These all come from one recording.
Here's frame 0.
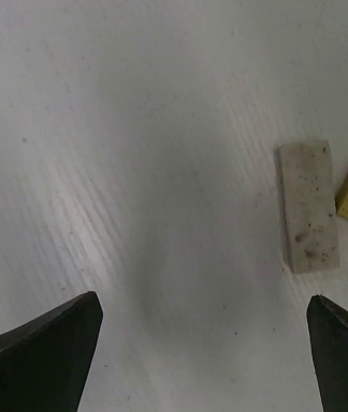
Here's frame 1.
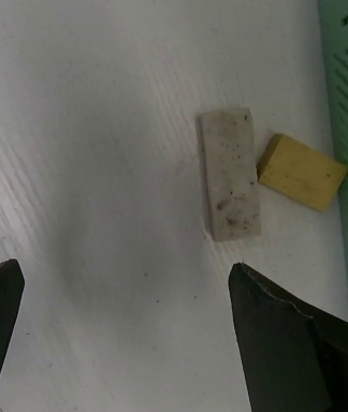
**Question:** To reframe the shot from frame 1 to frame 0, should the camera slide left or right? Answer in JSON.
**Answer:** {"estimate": "left"}

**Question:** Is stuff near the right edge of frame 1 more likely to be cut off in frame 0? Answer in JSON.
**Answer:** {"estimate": "yes"}

